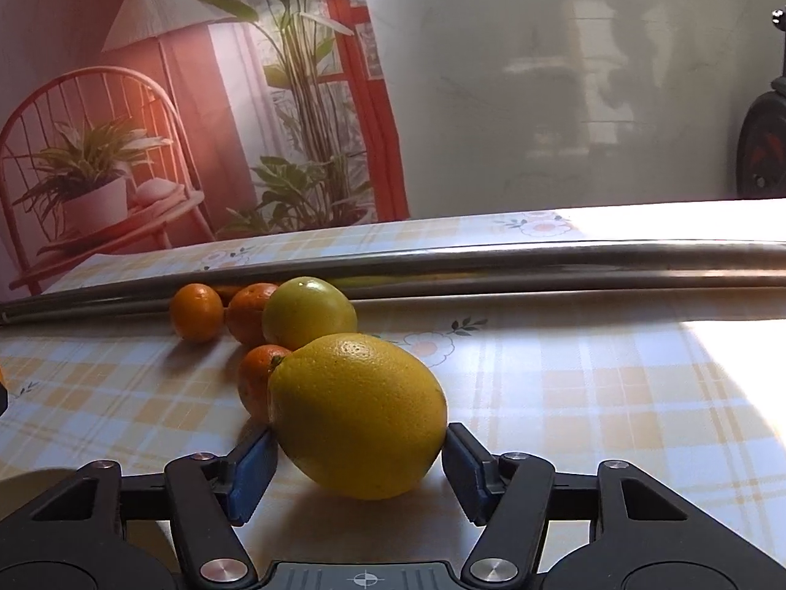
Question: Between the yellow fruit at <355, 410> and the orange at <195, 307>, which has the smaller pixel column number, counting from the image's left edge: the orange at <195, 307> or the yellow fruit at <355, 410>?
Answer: The orange

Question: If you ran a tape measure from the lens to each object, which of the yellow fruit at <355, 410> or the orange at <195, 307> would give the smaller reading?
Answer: The yellow fruit

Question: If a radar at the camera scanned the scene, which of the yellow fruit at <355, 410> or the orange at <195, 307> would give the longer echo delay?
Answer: The orange

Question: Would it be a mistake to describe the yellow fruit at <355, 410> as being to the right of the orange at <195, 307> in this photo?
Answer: No

